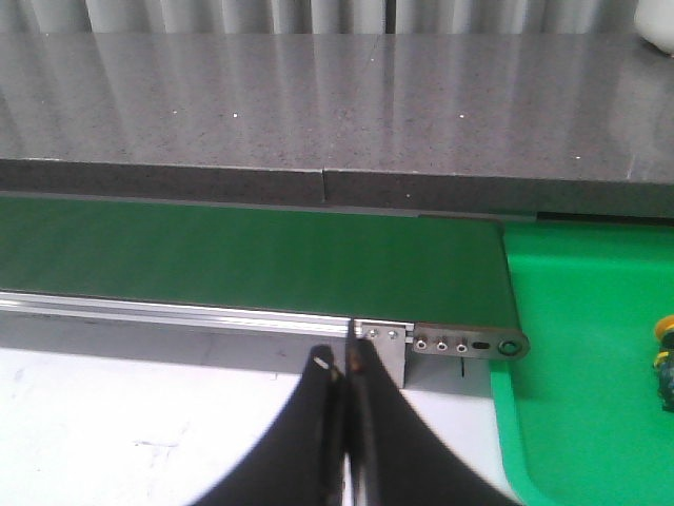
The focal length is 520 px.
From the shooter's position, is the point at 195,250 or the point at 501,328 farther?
the point at 195,250

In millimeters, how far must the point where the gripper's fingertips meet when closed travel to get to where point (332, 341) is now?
298

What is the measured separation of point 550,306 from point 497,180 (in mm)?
131

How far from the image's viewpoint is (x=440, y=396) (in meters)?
0.411

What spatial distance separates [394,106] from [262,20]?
0.563 meters

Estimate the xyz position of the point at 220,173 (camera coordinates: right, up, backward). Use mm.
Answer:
(-122, 73, -560)

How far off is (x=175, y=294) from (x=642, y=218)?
457 mm

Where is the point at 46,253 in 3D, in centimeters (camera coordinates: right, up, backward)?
(-25.9, -1.1, -47.2)

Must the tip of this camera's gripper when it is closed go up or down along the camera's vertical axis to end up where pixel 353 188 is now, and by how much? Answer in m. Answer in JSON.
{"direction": "up", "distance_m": 0.088}

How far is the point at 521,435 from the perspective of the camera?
14.92 inches

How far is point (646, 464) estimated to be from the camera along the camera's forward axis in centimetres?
35.7

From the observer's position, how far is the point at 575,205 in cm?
51.6

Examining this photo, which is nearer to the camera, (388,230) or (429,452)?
(429,452)

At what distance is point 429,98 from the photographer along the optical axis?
0.715 metres

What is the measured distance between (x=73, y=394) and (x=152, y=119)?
385 millimetres

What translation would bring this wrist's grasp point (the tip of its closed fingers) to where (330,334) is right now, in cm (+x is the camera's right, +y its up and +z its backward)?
(-0.6, -4.0, -28.1)

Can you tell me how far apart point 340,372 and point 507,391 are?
0.317 metres

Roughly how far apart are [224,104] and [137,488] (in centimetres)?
51.1

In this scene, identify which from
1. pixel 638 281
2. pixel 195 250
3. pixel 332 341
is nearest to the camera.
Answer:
pixel 332 341

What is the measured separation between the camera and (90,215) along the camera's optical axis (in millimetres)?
523

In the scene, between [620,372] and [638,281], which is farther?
[638,281]

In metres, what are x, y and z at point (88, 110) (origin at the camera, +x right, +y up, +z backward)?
(-0.338, 0.180, -0.722)

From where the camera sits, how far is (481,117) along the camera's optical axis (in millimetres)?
647

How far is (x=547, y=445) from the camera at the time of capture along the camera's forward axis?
0.372 m

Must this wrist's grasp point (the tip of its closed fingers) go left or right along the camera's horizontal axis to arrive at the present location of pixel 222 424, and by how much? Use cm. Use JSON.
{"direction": "left", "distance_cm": 8.8}

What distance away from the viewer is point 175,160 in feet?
1.885

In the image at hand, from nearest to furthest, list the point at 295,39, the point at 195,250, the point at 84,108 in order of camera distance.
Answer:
1. the point at 195,250
2. the point at 84,108
3. the point at 295,39
